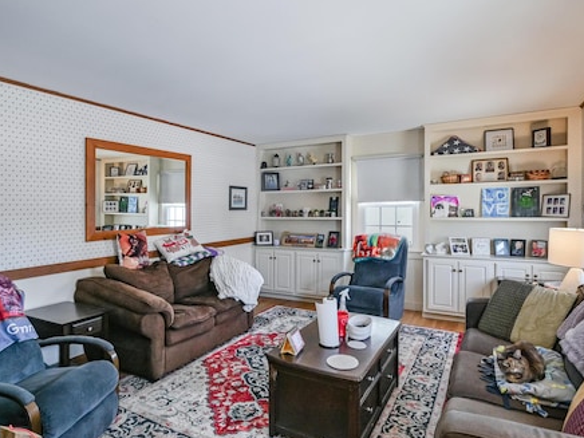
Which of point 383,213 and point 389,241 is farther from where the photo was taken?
point 383,213

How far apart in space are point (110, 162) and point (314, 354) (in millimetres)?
2711

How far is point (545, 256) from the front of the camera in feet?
13.2

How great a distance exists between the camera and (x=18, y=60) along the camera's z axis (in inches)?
91.6

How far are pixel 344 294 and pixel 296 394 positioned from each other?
0.81 metres

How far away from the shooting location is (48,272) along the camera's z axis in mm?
2895

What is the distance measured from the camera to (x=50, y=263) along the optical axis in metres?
2.92

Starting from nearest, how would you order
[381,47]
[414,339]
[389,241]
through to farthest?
[381,47] < [414,339] < [389,241]

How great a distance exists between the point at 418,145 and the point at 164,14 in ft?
12.0

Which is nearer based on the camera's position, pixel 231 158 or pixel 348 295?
pixel 348 295

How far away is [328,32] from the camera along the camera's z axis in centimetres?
207

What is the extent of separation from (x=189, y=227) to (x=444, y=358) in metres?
3.07

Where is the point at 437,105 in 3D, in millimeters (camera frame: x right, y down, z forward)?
(1444, -1143, 3619)

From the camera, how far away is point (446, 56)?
96.0 inches

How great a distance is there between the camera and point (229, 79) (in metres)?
2.77

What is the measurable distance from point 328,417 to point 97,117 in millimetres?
3219

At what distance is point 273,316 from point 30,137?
10.2 ft

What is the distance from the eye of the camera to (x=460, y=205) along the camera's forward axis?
444 cm

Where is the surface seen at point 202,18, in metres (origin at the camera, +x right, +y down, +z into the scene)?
(-0.48, -1.08, 1.88)

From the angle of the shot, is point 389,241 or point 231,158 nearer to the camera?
point 389,241

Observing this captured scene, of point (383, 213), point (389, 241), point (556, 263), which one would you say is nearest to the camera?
point (556, 263)

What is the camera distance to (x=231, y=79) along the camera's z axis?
9.10ft

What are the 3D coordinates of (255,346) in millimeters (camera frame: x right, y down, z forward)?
(-363, 1219, 3403)
